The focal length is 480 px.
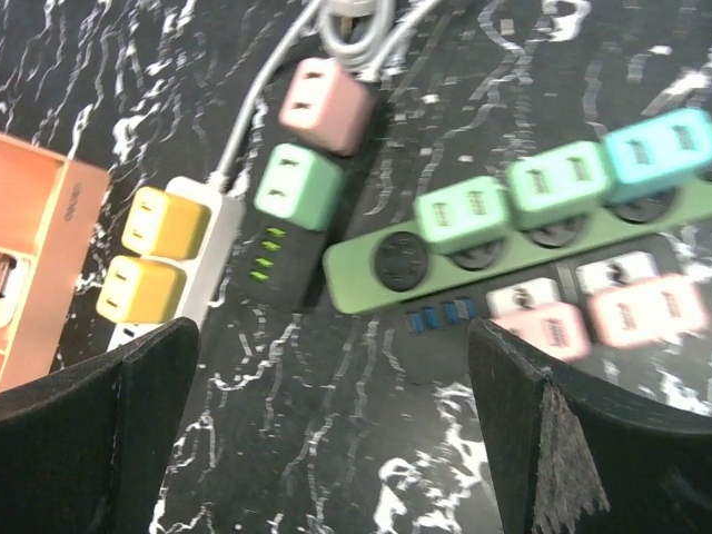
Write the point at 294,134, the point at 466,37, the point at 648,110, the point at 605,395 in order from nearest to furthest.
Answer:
the point at 605,395 < the point at 648,110 < the point at 466,37 < the point at 294,134

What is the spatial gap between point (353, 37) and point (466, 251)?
17.1cm

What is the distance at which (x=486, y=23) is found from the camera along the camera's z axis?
0.317m

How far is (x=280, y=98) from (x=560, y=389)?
327mm

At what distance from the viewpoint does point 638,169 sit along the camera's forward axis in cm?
21.1

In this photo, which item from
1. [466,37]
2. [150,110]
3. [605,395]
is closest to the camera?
[605,395]

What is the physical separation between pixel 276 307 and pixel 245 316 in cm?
5.3

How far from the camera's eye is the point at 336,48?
0.320 metres

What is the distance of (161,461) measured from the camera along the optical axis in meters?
0.122

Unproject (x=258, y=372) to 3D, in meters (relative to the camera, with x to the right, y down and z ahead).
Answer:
(-0.071, 0.077, 0.350)

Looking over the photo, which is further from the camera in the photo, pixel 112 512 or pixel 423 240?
pixel 423 240

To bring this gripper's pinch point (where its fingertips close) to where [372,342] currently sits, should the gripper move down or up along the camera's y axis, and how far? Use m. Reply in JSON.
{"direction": "down", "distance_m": 0.031}

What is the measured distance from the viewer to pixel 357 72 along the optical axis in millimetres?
341

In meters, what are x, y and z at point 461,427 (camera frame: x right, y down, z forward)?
(0.066, 0.101, 0.302)

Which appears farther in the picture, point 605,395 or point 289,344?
point 289,344

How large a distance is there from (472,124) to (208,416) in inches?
11.09

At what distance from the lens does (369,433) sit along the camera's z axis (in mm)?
321

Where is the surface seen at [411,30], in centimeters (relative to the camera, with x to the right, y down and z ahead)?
(3.8, -16.3, 33.3)

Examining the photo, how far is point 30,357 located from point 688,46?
518mm

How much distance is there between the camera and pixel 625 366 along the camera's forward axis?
27.5cm

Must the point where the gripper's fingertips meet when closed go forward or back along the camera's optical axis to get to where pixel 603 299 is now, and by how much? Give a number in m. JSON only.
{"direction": "forward", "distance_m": 0.065}

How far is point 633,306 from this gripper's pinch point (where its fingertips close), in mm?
143

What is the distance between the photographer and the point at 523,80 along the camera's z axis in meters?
0.306

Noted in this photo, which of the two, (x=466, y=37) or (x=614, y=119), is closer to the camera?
(x=614, y=119)

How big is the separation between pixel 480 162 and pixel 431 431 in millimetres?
175

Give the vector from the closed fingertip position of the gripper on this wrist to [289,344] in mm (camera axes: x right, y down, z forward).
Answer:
(-39, 36, 195)

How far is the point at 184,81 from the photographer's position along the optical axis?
1.287ft
